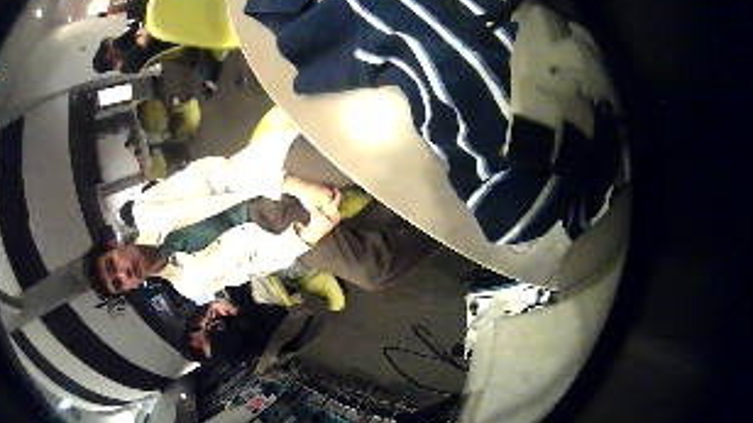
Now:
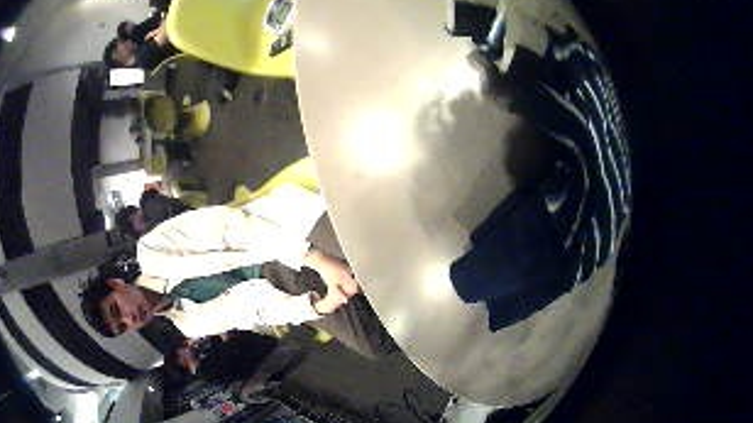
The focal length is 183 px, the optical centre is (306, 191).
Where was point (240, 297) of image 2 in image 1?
[231, 244]
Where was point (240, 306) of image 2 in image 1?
[233, 255]
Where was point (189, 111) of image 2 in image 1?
[180, 111]
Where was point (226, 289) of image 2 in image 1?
[216, 238]
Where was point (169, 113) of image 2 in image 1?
[160, 113]
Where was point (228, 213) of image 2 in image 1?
[211, 161]
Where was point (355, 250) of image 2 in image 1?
[272, 81]
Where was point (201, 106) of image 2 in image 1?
[190, 104]
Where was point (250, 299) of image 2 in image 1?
[241, 246]
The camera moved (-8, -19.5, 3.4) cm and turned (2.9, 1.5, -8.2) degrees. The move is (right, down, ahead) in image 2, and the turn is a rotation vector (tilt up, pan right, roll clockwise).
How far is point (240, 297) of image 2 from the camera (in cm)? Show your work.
Same point in image 1: (231, 244)
Lens distortion: too large to triangulate
Depth by eye ≈ 54.8 cm
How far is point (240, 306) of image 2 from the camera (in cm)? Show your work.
Same point in image 1: (233, 255)
Lens distortion: too large to triangulate
Depth by eye ≈ 53.8 cm
